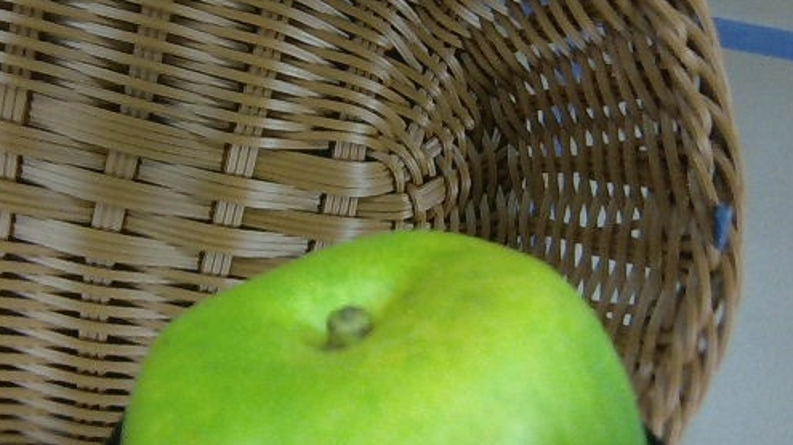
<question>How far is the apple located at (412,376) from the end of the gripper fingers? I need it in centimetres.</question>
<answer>4.5</answer>
